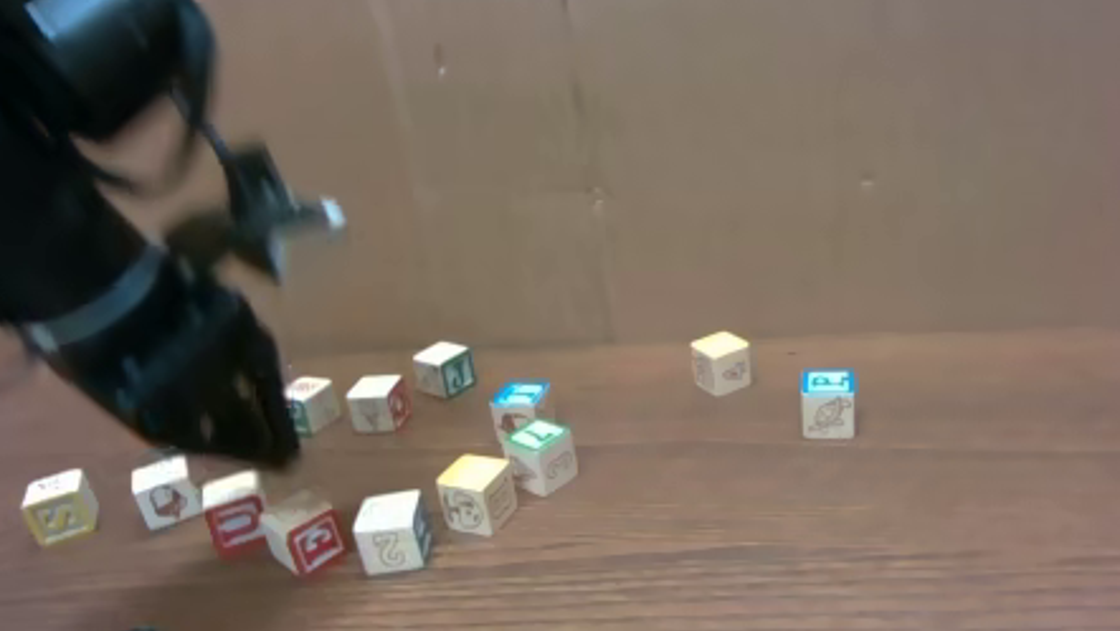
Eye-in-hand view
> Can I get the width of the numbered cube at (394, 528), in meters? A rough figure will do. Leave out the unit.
0.04
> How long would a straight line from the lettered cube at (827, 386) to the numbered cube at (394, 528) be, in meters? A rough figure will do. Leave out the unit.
0.25
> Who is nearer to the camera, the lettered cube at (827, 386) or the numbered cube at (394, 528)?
numbered cube
